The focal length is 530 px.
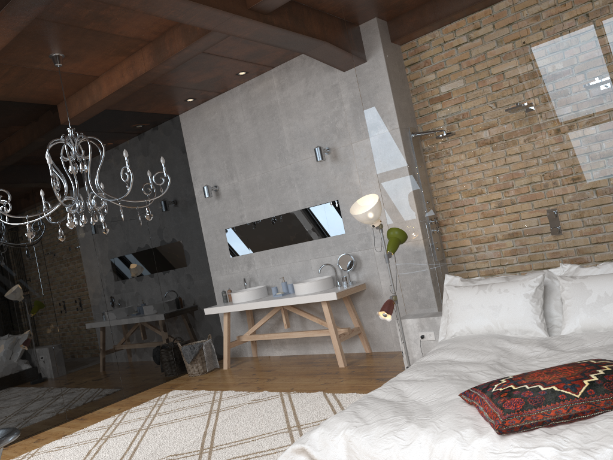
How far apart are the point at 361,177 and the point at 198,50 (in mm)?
2067

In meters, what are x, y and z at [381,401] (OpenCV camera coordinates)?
(0.40, 0.90, 2.80)

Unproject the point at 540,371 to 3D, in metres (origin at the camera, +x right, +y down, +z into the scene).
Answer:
(1.03, 0.63, 2.35)

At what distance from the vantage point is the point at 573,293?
11.0ft

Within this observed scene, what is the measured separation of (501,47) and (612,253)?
1692mm

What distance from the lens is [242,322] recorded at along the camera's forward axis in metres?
6.92

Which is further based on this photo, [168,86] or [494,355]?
[168,86]

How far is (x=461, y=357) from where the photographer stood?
131 inches

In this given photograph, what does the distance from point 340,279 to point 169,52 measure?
291 centimetres

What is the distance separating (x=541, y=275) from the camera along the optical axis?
3.57 m

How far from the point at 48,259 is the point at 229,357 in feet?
7.63

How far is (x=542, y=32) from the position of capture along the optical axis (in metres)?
3.81

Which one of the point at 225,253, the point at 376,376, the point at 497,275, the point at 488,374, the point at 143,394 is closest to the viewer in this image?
the point at 488,374

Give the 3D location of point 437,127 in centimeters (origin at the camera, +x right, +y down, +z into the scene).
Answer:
(108, -84, 437)

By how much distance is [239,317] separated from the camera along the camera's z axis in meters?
6.94

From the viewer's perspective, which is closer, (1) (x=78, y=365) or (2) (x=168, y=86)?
(1) (x=78, y=365)

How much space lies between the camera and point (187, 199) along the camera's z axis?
7.11 m

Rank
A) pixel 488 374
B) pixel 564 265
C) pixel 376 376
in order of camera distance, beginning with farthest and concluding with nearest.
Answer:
1. pixel 376 376
2. pixel 564 265
3. pixel 488 374

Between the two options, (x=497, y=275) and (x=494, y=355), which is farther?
(x=497, y=275)

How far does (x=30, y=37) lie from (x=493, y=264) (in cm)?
412

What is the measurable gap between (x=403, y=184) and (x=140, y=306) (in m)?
3.52

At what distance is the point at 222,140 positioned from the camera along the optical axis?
22.3ft

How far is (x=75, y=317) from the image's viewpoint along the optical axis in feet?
18.5
